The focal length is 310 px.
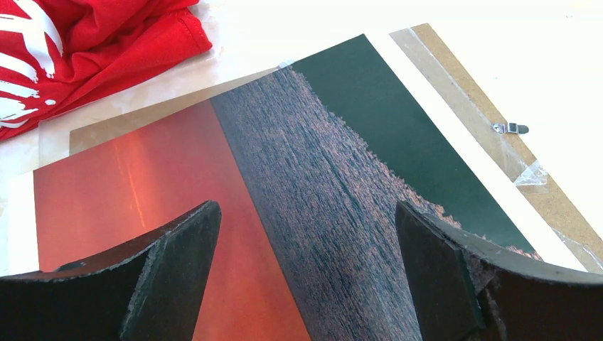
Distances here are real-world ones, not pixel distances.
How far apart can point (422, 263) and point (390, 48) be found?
19.5 cm

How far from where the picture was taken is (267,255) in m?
0.18

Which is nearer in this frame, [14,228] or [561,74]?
[14,228]

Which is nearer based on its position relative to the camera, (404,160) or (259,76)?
(404,160)

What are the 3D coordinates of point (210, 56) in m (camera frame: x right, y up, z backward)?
(-0.082, 0.098, -0.262)

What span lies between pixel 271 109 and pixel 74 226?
0.507 feet

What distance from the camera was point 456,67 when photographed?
24.0 centimetres

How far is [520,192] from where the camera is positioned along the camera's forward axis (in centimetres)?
18.9

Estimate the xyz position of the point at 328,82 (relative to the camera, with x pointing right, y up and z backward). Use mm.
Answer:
(17, 67, -236)

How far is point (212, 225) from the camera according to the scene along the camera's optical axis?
138 mm

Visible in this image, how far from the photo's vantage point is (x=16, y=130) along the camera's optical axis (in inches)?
8.95

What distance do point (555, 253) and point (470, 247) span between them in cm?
12.5

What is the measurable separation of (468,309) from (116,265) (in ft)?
0.30

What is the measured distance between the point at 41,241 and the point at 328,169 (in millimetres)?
193

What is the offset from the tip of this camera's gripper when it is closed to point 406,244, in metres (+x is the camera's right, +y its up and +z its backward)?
(0.044, -0.013, 0.015)

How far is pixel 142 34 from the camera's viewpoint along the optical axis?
233 millimetres

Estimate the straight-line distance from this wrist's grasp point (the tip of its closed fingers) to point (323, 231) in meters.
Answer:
0.04

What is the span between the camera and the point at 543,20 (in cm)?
25.8

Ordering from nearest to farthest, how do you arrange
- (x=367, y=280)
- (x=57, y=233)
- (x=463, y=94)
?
(x=367, y=280), (x=57, y=233), (x=463, y=94)

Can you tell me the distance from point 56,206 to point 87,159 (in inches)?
1.48

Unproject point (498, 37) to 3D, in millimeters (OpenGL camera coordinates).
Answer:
(160, 111, -252)

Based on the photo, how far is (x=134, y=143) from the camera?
0.738 ft

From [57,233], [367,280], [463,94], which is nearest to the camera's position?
[367,280]

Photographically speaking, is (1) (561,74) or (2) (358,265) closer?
(2) (358,265)

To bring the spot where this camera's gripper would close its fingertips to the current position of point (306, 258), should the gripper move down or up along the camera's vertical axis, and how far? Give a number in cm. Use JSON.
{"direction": "down", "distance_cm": 3.2}

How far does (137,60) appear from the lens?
23.2cm

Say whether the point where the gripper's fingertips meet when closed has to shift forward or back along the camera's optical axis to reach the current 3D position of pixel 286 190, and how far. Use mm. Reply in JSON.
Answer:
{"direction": "forward", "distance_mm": 48}
